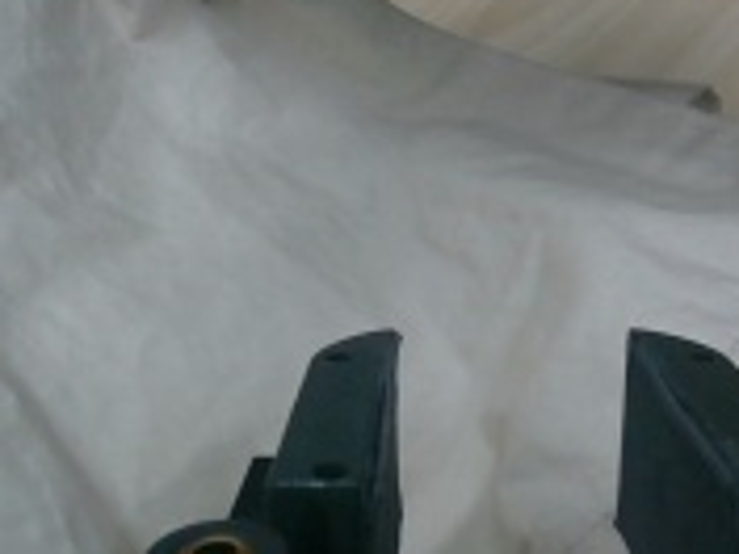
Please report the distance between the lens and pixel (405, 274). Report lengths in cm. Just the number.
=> 20.4
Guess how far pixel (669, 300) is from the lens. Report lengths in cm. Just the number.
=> 19.4
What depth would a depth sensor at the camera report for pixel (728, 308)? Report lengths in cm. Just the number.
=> 19.2
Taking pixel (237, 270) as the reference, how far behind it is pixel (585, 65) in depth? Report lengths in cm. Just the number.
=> 5.2
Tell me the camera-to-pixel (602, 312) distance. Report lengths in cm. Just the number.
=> 19.3
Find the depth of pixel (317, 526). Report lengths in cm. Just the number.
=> 7.3
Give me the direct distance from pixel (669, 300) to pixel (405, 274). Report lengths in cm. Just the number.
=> 5.8
